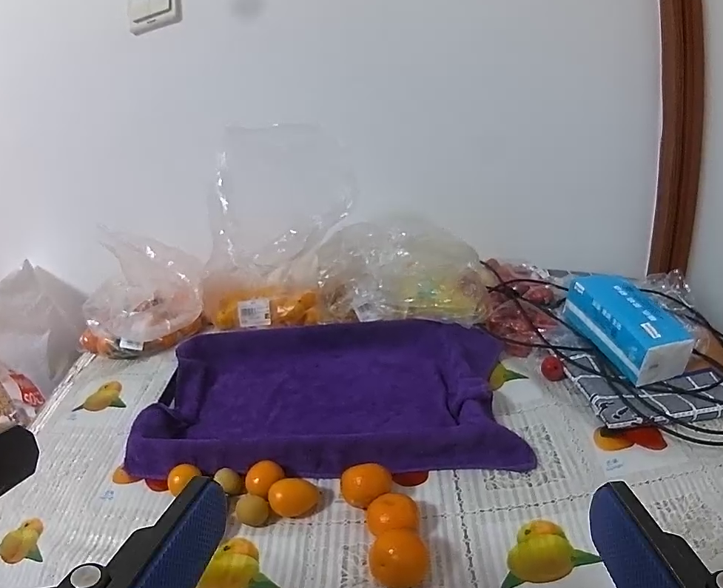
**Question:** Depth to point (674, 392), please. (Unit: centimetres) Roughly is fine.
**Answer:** ~41 centimeters

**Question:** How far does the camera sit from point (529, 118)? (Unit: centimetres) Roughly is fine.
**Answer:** ~62 centimeters

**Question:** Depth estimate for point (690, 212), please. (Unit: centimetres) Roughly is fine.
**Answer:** ~59 centimeters

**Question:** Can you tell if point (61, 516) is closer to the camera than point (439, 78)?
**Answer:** yes

